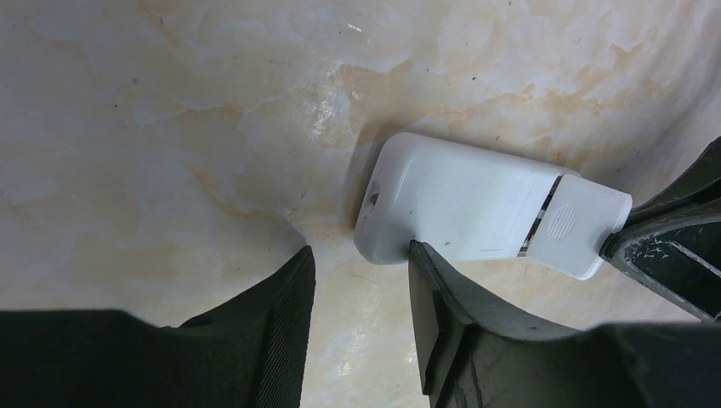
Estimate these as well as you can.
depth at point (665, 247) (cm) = 18.3
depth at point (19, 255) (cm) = 10.3
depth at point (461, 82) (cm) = 14.9
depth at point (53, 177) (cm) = 9.8
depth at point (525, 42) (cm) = 15.5
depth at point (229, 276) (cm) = 13.9
